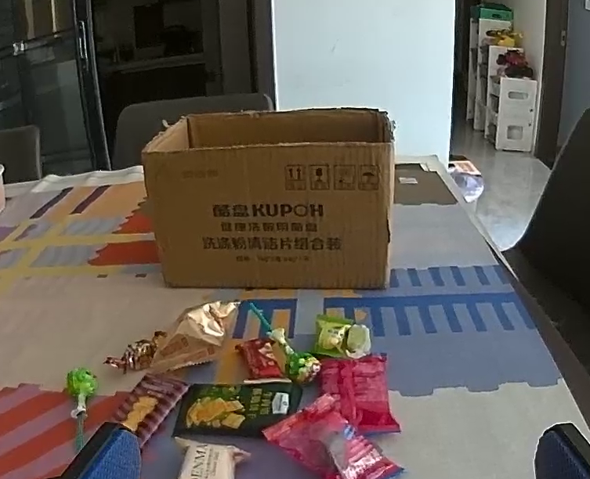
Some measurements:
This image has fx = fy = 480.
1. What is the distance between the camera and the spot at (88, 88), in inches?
68.8 inches
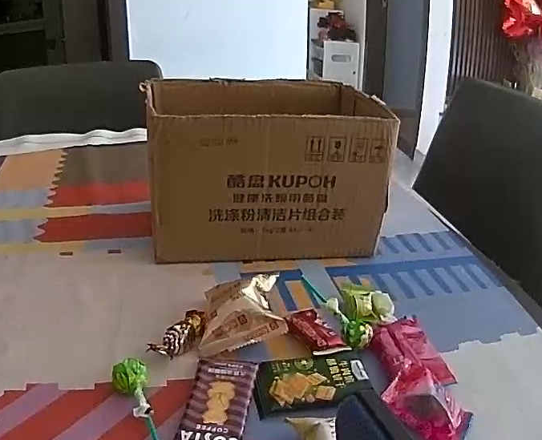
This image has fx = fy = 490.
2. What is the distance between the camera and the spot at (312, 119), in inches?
16.9 inches
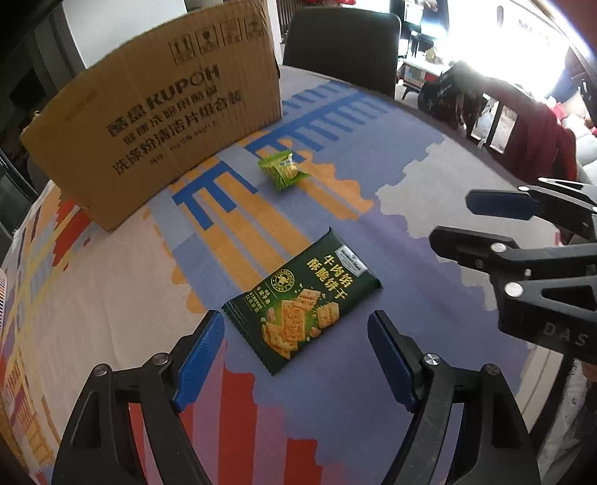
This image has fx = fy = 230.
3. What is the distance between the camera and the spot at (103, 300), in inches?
5.9 inches
